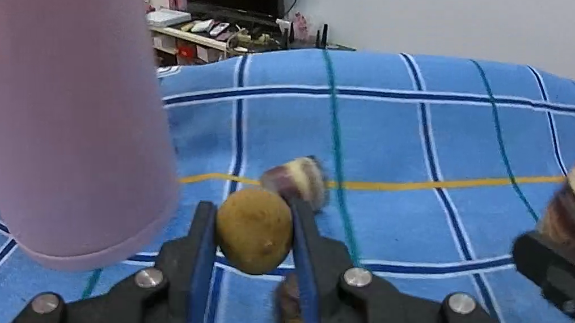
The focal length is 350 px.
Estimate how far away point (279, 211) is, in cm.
10.7
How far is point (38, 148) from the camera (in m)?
0.146
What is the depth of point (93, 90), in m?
0.153
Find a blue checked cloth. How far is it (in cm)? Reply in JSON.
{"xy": [393, 127], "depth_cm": 26.5}
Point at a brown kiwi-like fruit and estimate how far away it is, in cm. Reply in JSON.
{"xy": [252, 219], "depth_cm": 10.3}
